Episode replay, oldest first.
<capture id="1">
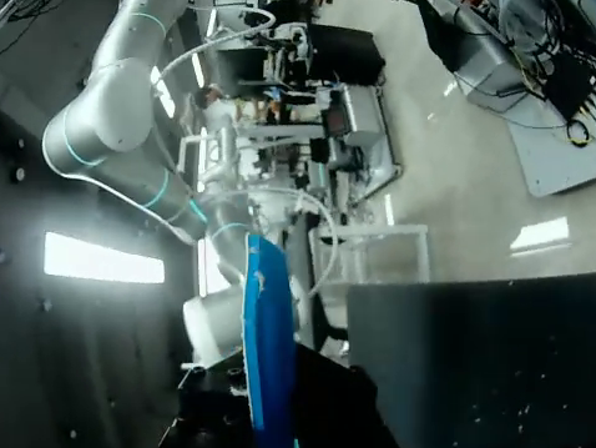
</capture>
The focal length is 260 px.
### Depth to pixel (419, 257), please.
1.46 meters.

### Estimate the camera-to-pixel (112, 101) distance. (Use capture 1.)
0.25 meters.

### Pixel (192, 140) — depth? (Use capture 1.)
1.93 meters.

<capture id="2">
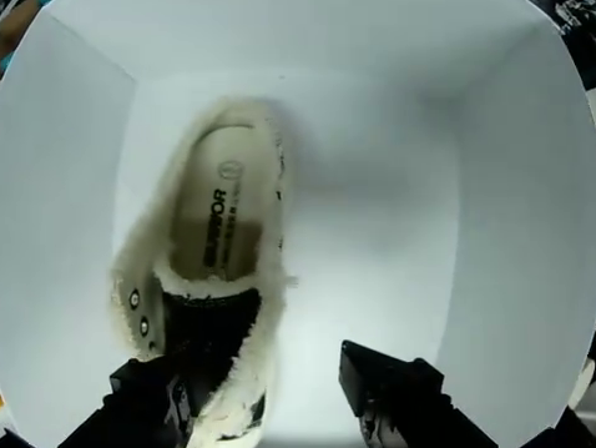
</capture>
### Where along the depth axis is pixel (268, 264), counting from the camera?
0.11 meters.

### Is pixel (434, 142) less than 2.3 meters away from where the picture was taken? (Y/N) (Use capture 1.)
Y.

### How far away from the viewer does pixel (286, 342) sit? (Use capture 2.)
0.19 meters.

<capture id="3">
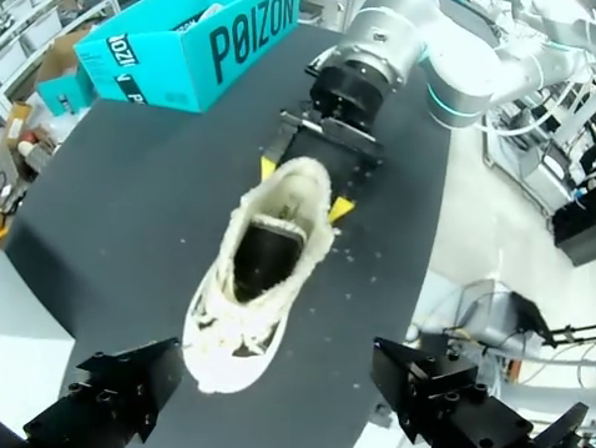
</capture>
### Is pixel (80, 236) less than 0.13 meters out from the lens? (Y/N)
N.

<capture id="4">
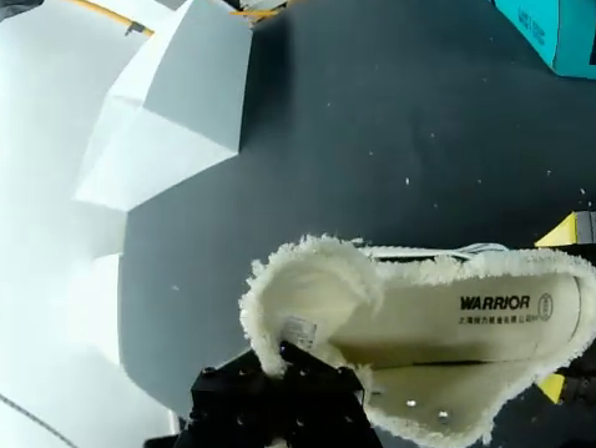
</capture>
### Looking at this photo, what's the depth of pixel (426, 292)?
0.15 meters.

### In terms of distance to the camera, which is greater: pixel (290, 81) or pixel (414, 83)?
Pixel (290, 81).

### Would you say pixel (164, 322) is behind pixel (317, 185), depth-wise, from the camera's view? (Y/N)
Y.

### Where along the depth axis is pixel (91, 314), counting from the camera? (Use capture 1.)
2.30 meters.

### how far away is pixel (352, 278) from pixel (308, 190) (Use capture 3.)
0.11 meters.

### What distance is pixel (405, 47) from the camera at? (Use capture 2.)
0.15 meters.

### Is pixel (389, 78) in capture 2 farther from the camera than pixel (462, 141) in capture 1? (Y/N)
N.

